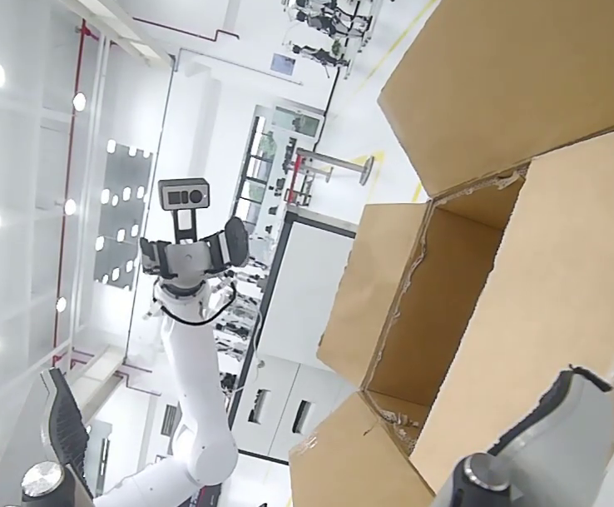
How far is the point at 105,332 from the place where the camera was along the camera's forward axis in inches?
219.16

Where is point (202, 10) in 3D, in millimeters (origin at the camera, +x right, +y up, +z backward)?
(-1153, 2643, -4814)

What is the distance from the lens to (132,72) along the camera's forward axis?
5050 millimetres

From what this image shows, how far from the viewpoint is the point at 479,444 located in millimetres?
240

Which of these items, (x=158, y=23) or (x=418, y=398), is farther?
(x=158, y=23)

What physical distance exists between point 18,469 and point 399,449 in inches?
12.20

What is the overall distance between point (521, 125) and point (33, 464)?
31.5cm

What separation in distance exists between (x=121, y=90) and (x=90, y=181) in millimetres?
1176

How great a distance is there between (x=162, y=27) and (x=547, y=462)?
5684mm

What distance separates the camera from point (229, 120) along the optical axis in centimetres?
506.9

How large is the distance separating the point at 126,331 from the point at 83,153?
248.0 cm

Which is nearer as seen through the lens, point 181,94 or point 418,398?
point 418,398

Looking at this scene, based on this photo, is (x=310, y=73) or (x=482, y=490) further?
(x=310, y=73)

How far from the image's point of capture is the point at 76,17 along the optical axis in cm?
462.0

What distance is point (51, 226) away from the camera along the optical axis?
4.82m

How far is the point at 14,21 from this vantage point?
3816 mm

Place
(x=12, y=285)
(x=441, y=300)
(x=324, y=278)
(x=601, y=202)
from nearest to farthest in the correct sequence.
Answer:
(x=601, y=202) → (x=441, y=300) → (x=324, y=278) → (x=12, y=285)

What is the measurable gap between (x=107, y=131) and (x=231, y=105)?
1.63 m

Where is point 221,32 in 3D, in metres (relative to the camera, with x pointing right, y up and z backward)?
(-0.950, 2.401, -4.851)

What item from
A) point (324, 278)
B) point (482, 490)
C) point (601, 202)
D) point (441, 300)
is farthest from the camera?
point (324, 278)

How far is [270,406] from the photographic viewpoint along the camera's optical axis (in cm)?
100.7

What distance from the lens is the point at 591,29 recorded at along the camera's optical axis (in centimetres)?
20.5

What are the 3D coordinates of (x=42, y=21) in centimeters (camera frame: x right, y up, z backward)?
(-266.0, 234.7, -413.9)
